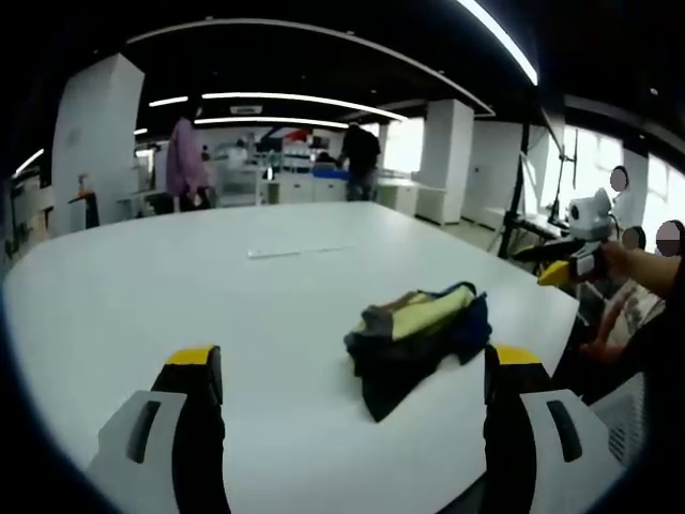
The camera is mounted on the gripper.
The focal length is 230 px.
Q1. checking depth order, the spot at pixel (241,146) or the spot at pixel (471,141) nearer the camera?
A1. The spot at pixel (471,141)

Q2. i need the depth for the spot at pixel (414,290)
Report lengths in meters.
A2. Approx. 0.45 m

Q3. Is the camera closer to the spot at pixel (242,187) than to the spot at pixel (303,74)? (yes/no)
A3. Yes

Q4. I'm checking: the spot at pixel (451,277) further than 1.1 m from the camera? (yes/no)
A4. No

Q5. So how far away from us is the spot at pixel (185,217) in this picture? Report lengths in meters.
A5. Approx. 0.82 m

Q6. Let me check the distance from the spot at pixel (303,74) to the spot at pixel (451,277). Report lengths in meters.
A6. Approx. 4.51 m

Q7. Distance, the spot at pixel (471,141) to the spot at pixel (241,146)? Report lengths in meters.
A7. Approx. 5.28 m

